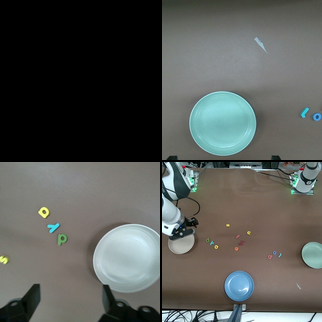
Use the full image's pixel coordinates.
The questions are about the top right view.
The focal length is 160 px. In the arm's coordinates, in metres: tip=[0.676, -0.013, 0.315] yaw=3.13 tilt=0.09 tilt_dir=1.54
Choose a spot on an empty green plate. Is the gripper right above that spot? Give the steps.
Empty green plate: pixel (222, 122)
Spot straight below the gripper: (231, 101)
Error right in the picture ≈ -0.028 m
Error up in the picture ≈ -0.067 m
Picture right, in the arm's axes = (cos(yaw), sin(yaw)) = (cos(3.13), sin(3.13)) = (-1.000, 0.012)
Picture up, in the arm's axes = (-sin(yaw), cos(yaw)) = (-0.012, -1.000)
Move = error right × picture right + error up × picture up = -0.028 × (-1.000, 0.012) + (-0.067) × (-0.012, -1.000) = (0.029, 0.067) m
New position = tip + move = (0.676, -0.013) + (0.029, 0.067) = (0.705, 0.054) m
Length of the move = √(0.029² + 0.067²) = 0.073 m
Lined up (within 0.02 m)? 0.073 ≥ 0.02, so no
